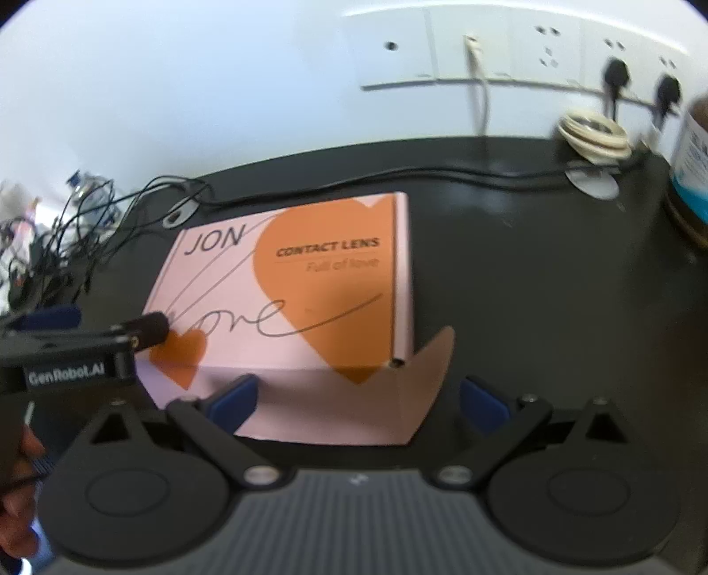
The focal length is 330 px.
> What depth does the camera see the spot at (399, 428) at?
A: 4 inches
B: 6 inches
B
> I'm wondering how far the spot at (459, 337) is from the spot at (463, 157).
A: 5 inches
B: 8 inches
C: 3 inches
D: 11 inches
B
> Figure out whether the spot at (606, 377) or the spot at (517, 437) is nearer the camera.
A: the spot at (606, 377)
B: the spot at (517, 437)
B
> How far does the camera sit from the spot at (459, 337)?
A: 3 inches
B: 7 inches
B
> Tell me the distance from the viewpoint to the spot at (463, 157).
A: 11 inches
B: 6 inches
A
